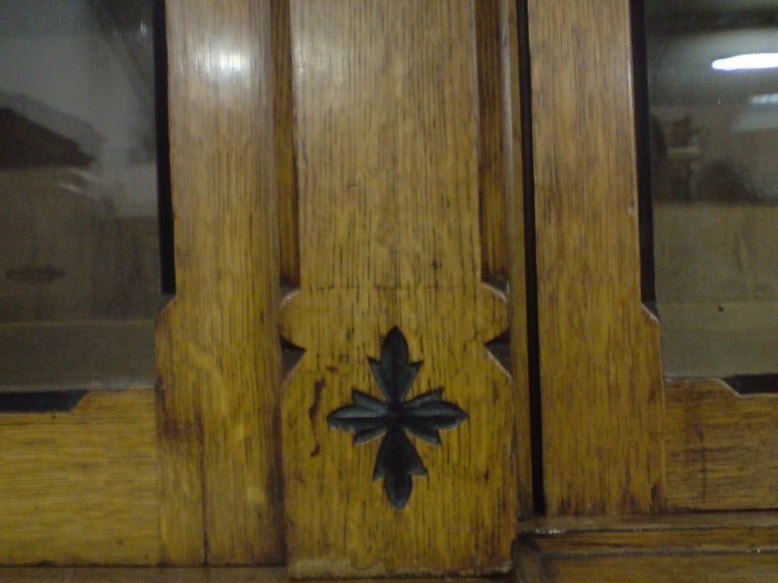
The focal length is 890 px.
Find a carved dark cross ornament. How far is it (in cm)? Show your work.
Pixel: (397, 418)
Opposite edges: (393, 329), (399, 508)
Apparent size = √((399 − 393)² + (508 − 329)²) = 179 px
Actual size ≈ 7.5 cm
Depth = focal length × actual size ÷ apparent size = 890 × 7.5 ÷ 179 = 37.3 cm
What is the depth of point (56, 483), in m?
0.407
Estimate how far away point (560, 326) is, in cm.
41.9
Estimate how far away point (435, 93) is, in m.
0.372
